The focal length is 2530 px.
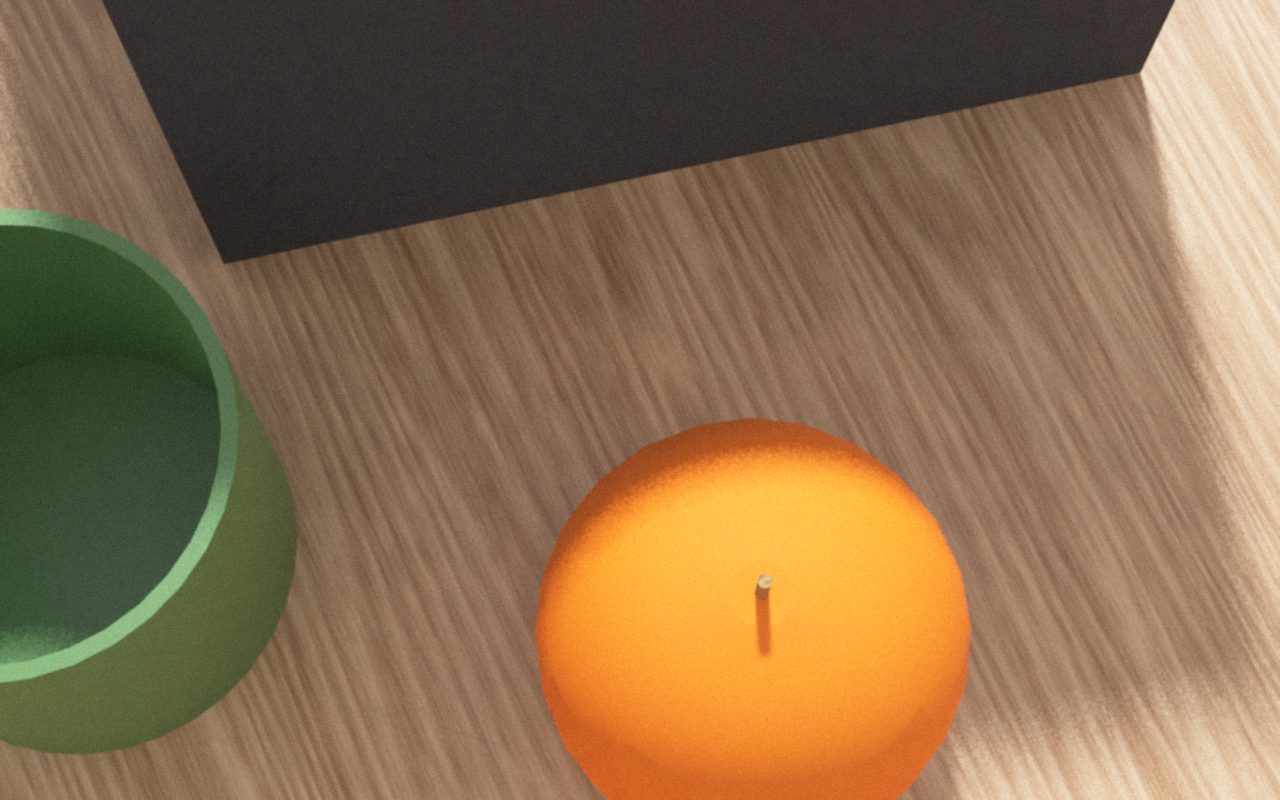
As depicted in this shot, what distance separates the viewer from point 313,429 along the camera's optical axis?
1.710 feet

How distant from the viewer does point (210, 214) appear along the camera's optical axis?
1.652 ft

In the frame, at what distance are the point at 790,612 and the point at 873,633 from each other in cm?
1.5

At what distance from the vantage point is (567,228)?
53.4 cm

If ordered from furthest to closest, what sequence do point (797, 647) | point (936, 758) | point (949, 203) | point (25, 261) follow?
point (949, 203)
point (936, 758)
point (25, 261)
point (797, 647)

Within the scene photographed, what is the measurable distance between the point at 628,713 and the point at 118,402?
0.141 metres

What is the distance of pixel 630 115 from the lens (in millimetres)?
503

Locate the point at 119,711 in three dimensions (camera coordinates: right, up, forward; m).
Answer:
(-0.097, -0.058, 0.470)

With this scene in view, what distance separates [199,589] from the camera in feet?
1.446

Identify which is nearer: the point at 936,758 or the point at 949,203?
the point at 936,758

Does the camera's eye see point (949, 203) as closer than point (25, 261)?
No

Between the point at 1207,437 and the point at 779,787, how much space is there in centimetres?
13.7

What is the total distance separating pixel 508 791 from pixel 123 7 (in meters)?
0.177

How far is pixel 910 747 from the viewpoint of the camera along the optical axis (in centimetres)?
44.8

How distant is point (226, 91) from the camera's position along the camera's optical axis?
17.75 inches

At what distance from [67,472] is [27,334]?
0.099 ft

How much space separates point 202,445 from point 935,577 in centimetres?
15.8

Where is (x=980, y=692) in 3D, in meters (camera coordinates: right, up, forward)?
(0.068, -0.059, 0.506)

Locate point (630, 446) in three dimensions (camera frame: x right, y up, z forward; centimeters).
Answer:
(-0.2, -1.0, 52.0)

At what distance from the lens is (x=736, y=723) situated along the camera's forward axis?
435 millimetres

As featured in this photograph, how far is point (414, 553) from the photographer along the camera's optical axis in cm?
51.4

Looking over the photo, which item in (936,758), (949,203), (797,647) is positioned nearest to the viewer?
(797,647)
